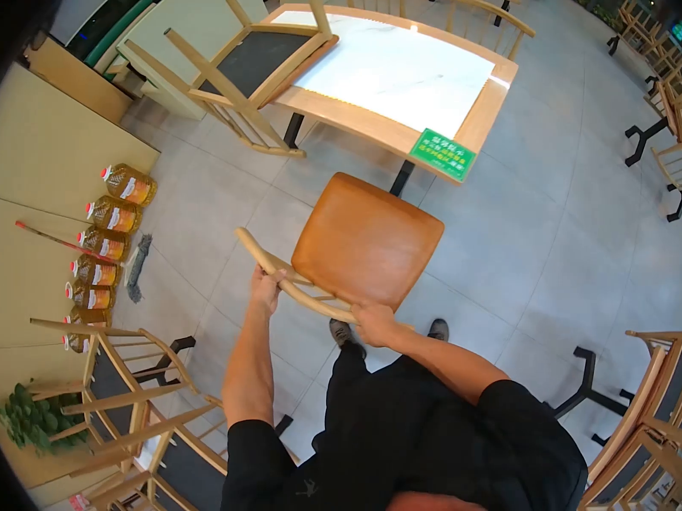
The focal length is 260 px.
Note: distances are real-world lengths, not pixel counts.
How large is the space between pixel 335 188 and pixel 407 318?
2.361 feet

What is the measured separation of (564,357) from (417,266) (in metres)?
1.203

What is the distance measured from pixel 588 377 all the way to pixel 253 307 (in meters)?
1.664

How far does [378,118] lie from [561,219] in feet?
4.125

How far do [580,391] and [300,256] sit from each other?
161.1 centimetres

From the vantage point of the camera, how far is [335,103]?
2.192ft

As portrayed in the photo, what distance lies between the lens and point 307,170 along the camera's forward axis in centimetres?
146.8

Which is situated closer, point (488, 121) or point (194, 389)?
point (488, 121)

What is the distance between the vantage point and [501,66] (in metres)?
0.591

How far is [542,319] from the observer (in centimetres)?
114.7

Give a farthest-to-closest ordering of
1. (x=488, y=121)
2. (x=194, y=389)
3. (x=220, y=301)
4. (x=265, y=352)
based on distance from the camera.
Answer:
1. (x=220, y=301)
2. (x=194, y=389)
3. (x=488, y=121)
4. (x=265, y=352)

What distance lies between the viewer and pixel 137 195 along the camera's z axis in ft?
4.935

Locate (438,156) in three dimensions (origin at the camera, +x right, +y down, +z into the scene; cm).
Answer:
(23.9, -25.0, 59.1)

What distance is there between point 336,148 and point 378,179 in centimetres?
31.2

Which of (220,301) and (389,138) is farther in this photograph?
(220,301)

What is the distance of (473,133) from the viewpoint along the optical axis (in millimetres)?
579

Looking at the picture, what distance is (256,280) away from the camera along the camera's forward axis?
0.539 meters

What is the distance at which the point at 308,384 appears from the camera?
4.069 ft

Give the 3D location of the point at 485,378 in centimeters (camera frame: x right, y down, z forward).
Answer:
(22.7, 19.6, 33.7)

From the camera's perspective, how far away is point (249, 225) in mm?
1492

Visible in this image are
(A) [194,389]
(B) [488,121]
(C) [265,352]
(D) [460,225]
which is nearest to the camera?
(C) [265,352]

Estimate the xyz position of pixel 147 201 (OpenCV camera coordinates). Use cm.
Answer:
(-156.2, -44.9, 165.7)

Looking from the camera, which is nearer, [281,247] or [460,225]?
[460,225]
